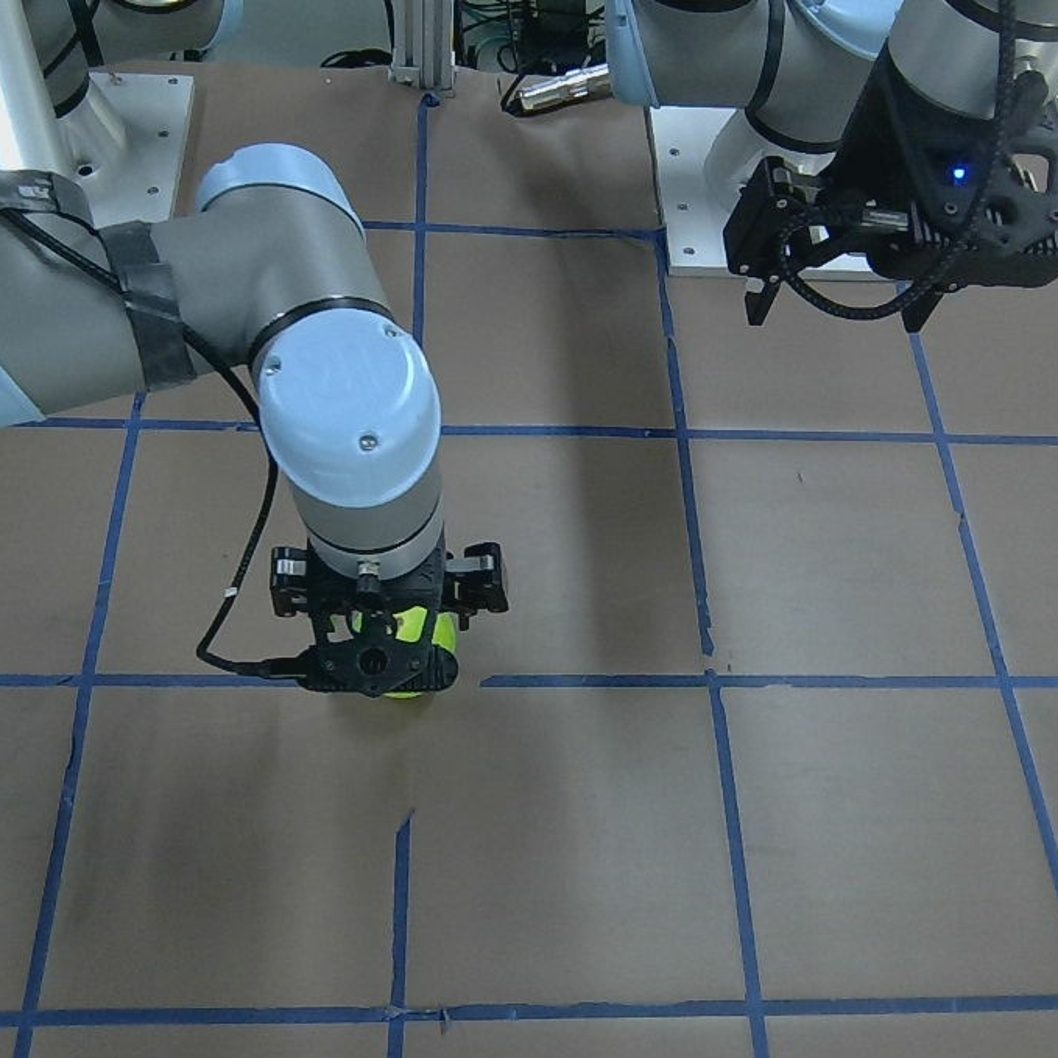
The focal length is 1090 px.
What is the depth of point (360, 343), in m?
0.468
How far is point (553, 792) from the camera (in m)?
0.812
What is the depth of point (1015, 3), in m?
0.393
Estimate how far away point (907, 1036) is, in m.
0.741
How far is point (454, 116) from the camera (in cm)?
116.8
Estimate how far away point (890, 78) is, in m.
0.470
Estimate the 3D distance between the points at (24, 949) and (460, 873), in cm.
30.2
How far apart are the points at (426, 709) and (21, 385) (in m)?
0.431
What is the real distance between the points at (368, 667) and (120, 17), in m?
0.666
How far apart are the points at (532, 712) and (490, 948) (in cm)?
17.5
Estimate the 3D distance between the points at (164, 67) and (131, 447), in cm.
46.8
